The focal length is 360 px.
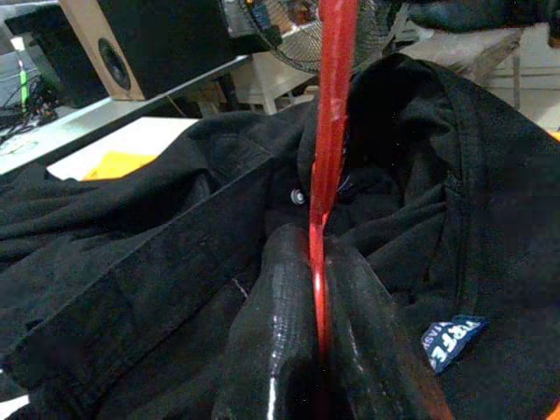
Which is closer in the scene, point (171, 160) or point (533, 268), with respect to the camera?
point (533, 268)

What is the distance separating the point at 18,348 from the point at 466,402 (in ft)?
0.501

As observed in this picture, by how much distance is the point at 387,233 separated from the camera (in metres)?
0.161

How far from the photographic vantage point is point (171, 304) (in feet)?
0.532

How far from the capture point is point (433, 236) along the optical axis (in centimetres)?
15.0

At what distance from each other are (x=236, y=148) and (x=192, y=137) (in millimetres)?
30

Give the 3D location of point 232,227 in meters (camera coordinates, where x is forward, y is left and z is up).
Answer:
(0.183, 0.025, -0.009)

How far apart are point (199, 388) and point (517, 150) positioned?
166 mm

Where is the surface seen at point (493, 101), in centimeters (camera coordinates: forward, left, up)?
(16.6, -10.0, 5.2)

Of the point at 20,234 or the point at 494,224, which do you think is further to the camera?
the point at 20,234

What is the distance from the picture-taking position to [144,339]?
0.511 ft

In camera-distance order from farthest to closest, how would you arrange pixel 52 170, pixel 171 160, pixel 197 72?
1. pixel 197 72
2. pixel 52 170
3. pixel 171 160

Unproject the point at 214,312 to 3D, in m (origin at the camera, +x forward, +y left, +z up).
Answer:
(0.167, 0.031, -0.048)

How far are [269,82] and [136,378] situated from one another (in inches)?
36.91

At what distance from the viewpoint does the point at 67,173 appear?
0.511 metres

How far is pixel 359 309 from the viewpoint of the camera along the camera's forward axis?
2.45 inches

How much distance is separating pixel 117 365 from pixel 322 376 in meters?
0.124

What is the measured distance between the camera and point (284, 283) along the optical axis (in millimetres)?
68

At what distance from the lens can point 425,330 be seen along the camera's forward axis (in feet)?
0.441

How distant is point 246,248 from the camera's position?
0.618 ft

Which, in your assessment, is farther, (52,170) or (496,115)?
(52,170)

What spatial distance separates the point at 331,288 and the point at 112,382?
128 mm

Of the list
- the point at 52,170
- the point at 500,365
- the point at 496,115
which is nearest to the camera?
the point at 500,365
